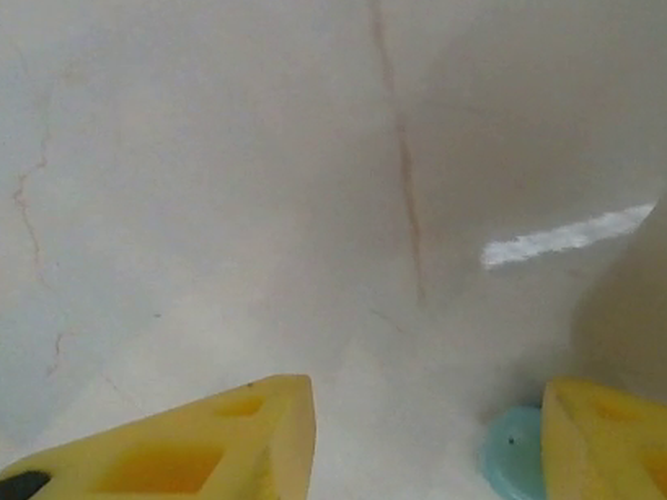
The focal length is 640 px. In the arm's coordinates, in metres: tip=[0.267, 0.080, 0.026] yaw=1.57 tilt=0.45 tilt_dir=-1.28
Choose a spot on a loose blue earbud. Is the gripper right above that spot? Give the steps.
Loose blue earbud: at (516, 471)
Spot straight below the gripper: (460, 348)
Error right in the picture ≈ 0.013 m
Error up in the picture ≈ -0.010 m
Picture right, in the arm's axes = (cos(yaw), sin(yaw)) = (cos(1.57), sin(1.57)) = (0.001, 1.000)
Picture up, in the arm's axes = (-sin(yaw), cos(yaw)) = (-1.000, 0.001)
Move = error right × picture right + error up × picture up = 0.013 × (0.001, 1.000) + (-0.010) × (-1.000, 0.001) = (0.010, 0.013) m
New position = tip + move = (0.267, 0.080) + (0.010, 0.013) = (0.277, 0.093) m
Distance to move = √(0.010² + 0.013²) = 0.016 m
Lined up (within 0.02 m)? 0.016 < 0.02, so yes
